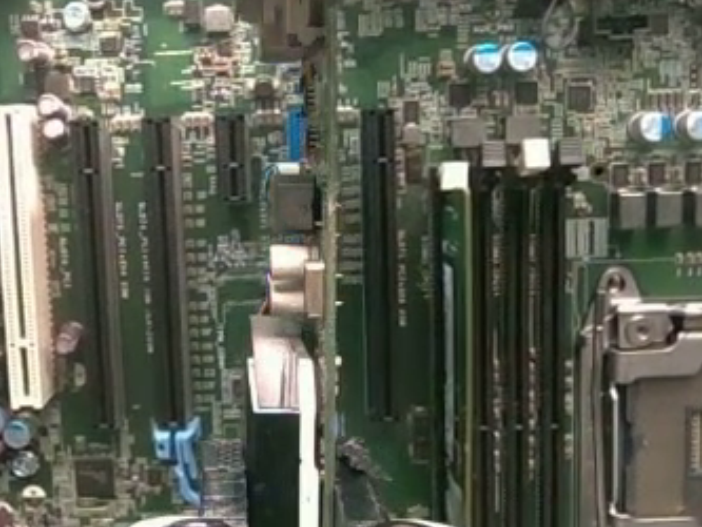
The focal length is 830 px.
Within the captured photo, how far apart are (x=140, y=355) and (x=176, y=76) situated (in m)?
0.082

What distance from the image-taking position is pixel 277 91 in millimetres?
233

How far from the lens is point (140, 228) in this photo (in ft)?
0.774

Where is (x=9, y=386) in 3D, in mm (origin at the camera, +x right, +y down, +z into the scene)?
(-101, 37, 238)

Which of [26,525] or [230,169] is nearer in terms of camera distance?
[230,169]

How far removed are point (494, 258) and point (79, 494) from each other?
14.2 centimetres

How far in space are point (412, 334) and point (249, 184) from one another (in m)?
0.064

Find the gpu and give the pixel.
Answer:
[281,496]

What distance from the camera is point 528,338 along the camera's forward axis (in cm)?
24.7

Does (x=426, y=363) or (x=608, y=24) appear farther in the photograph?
(x=426, y=363)

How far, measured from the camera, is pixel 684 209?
0.243 meters

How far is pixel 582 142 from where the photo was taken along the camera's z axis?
243 mm

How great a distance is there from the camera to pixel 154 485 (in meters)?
0.249

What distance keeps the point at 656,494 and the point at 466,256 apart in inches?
4.03

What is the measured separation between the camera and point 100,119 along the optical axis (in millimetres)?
229

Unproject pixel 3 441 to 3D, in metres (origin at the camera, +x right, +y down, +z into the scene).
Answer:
(-0.102, 0.053, 0.237)

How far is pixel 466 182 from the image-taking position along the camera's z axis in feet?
0.739
